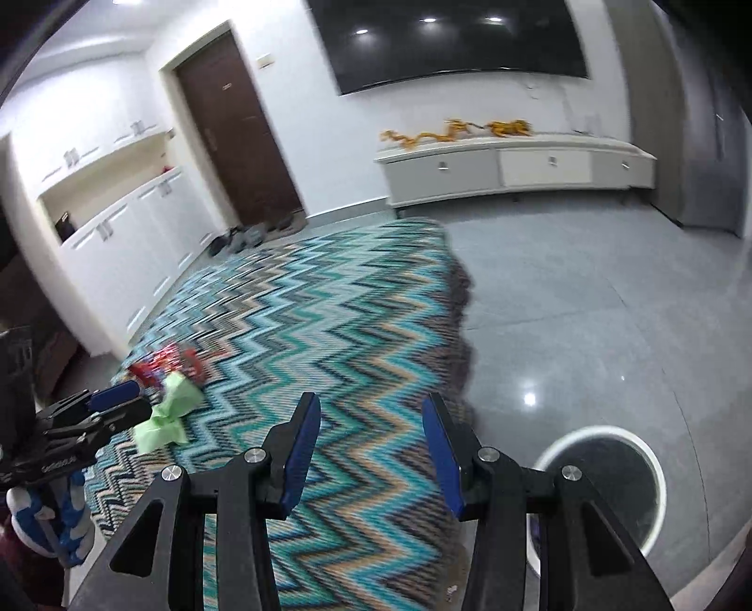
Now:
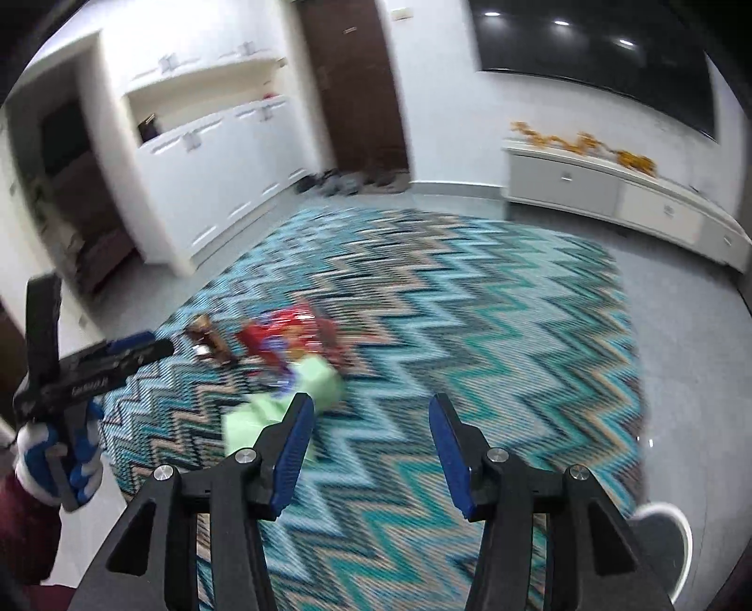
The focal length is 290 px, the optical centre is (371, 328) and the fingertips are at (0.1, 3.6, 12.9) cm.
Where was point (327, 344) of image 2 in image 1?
[191, 365]
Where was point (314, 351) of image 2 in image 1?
[179, 370]
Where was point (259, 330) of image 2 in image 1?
[147, 367]
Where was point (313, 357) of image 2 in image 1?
[173, 373]
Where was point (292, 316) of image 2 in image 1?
[165, 352]
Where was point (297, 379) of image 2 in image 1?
[167, 389]
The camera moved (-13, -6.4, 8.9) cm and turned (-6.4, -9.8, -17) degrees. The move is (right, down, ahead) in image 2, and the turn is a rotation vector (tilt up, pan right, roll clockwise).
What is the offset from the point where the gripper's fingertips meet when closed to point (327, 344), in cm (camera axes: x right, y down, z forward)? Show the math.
Same point in image 1: (191, 365)
Lens distortion: too large to triangulate
Depth ≈ 24.3 cm
Right of the camera = (x - centre x) × depth / focal length = (327 - 371) × 24.3 / 290 = -3.7 cm
Down from the camera = (y - centre y) × depth / focal length = (344 - 328) × 24.3 / 290 = 1.3 cm
Offset = (right, down, depth) - fingertips = (-3.7, 1.3, 24.3) - (0.1, 3.6, 12.9) = (-3.8, -2.3, 11.4) cm
Between the fingers? no
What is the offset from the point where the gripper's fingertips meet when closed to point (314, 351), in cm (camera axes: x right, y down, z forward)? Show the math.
Same point in image 1: (179, 370)
Lens distortion: too large to triangulate
Depth ≈ 23.0 cm
Right of the camera = (x - centre x) × depth / focal length = (314 - 371) × 23.0 / 290 = -4.5 cm
Down from the camera = (y - centre y) × depth / focal length = (351 - 328) × 23.0 / 290 = 1.8 cm
Offset = (right, down, depth) - fingertips = (-4.5, 1.8, 23.0) - (0.1, 3.6, 12.9) = (-4.6, -1.8, 10.1) cm
Between the fingers? no
